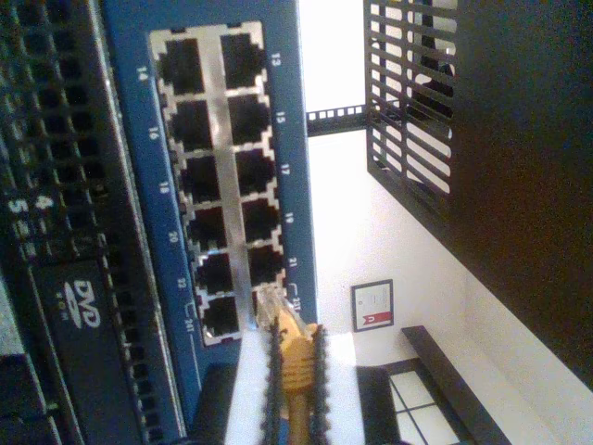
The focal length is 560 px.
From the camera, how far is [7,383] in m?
0.136

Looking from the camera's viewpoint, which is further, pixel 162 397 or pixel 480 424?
pixel 480 424

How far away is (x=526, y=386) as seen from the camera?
11.426 feet

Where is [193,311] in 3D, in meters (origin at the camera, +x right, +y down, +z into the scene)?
(-0.030, 0.025, 0.154)

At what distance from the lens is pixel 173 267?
147 mm

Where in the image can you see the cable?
[296,366]

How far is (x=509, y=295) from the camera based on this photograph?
1.145ft

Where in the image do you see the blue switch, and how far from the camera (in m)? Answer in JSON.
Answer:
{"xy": [297, 139], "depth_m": 0.142}

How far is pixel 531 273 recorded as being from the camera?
32.1 centimetres

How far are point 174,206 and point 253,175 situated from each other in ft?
0.069

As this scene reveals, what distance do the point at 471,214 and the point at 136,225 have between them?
0.295m

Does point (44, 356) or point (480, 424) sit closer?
point (44, 356)

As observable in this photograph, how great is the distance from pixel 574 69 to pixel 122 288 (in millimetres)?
228

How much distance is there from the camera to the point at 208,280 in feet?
0.501

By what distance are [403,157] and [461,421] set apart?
3373 mm

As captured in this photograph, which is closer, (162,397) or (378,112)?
(162,397)

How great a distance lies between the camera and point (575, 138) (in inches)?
10.55

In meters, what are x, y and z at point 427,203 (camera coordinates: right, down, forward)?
(0.101, -0.014, 0.458)

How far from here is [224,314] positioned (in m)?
0.158
